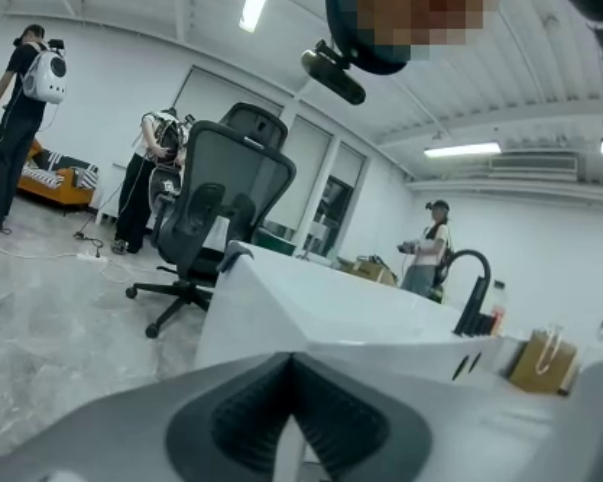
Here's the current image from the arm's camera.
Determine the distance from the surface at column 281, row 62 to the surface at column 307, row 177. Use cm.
approx. 175.9 centimetres
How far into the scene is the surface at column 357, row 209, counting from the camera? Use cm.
approx. 383.8 centimetres
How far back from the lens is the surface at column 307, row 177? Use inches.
approx. 138.4 inches
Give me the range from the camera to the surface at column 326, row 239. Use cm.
approx. 396.0 centimetres
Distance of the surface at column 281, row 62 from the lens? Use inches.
approx. 98.0 inches
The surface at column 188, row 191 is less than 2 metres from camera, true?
yes
